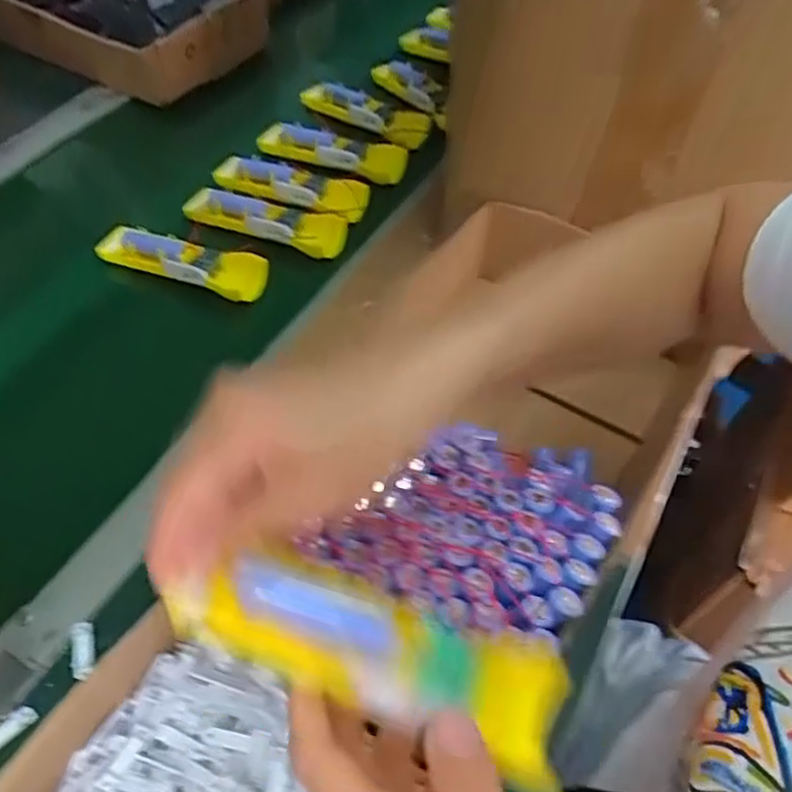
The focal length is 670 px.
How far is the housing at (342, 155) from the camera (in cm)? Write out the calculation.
Opposite edges: (263, 132), (406, 170)
Actual size: about 15.6 cm
Size in the image = sqrt((406 - 263)^2 + (170 - 132)^2) = 148 px
Distance from the camera = focal length * actual size / size in the image = 670 * 15.6 / 148 = 70.6 cm
